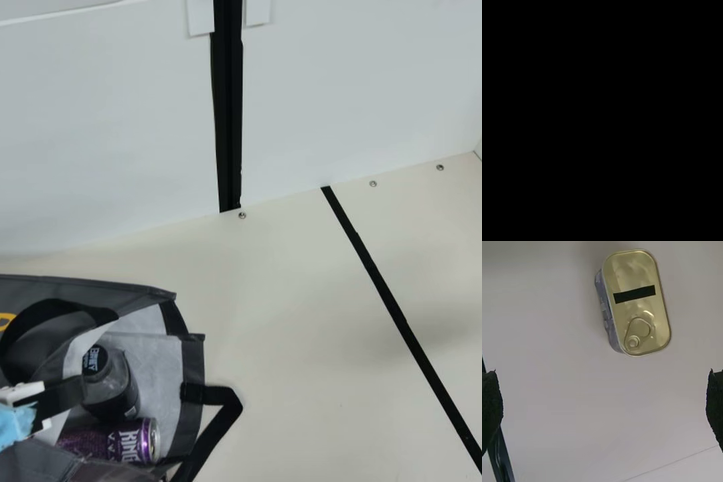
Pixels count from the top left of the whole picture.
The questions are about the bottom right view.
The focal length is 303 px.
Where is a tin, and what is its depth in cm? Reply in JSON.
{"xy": [635, 303], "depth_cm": 29.4}
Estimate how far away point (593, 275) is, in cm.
32.4
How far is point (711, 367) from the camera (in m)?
0.373
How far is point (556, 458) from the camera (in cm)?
31.8
